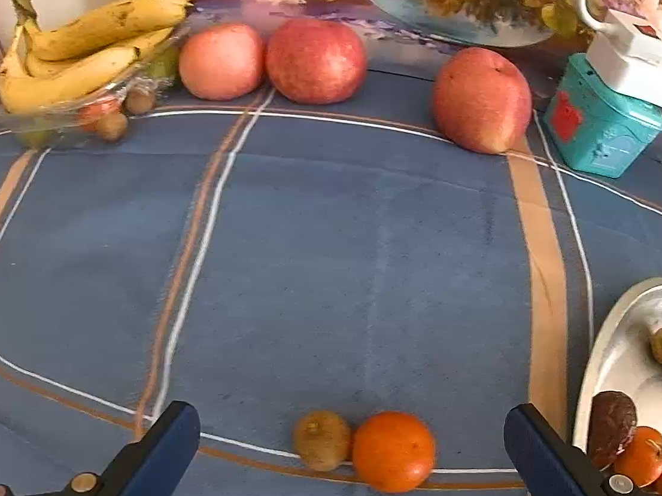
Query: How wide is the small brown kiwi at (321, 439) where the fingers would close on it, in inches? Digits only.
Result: 1.0
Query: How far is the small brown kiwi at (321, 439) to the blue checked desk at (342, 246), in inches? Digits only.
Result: 4.1
